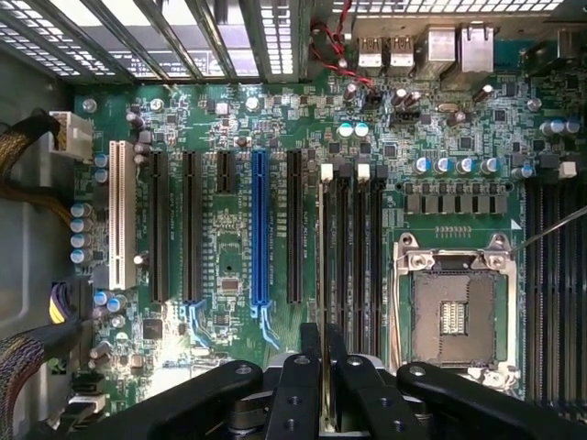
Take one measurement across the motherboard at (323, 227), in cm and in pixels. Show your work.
Actual span ≈ 27.1 cm
Endpoints: (73, 237), (524, 219)
Span in pixels = √((524 - 73)² + (237 - 219)²) = 451 px
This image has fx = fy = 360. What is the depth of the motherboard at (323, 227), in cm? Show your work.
Distance from the camera = focal length × actual span / span in pixels = 360 × 27.1 / 451 = 21.6 cm
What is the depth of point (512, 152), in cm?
21.7
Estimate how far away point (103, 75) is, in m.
0.208
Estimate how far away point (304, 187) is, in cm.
21.9
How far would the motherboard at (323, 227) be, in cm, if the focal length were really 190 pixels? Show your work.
Distance from the camera = focal length × actual span / span in pixels = 190 × 27.1 / 451 = 11.4 cm
